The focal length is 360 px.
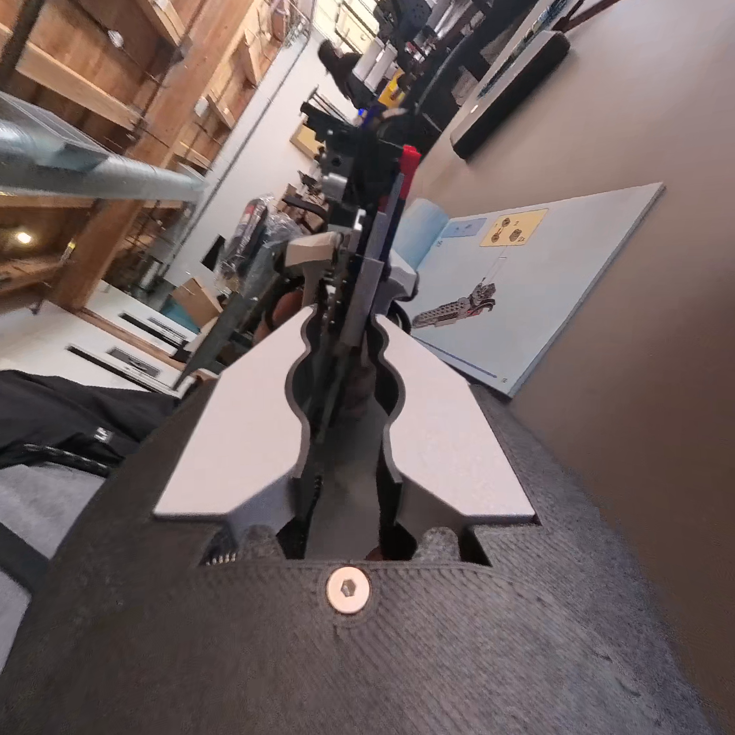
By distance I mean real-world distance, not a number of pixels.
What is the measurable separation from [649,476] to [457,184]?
0.357 meters

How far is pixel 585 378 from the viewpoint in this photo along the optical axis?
6.22 inches

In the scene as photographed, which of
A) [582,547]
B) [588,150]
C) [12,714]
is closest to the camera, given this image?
[12,714]

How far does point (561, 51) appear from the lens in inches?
13.00

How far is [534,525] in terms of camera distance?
0.220 ft

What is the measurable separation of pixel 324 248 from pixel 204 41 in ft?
21.374

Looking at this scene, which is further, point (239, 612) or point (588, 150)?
point (588, 150)

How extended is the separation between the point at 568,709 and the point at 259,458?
0.190ft

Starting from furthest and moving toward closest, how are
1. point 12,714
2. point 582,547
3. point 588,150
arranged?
point 588,150
point 582,547
point 12,714

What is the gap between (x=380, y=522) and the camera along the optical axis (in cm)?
20.8

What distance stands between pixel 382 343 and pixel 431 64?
5.630 ft

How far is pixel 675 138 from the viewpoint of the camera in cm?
18.2

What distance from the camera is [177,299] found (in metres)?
2.574

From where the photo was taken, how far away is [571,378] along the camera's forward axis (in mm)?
163

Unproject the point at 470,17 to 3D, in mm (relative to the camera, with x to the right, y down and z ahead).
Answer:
(317, -1091, 1053)

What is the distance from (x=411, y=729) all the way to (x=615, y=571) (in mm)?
41

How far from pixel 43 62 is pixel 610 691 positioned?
463.8cm

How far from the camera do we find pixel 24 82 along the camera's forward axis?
9.637 ft

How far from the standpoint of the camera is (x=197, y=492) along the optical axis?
6.7 cm

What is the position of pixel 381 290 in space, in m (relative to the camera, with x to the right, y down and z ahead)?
(0.006, -0.034, 0.152)

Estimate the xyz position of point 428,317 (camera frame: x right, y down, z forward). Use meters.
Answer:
(0.048, -0.041, 0.286)

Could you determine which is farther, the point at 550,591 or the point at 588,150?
the point at 588,150
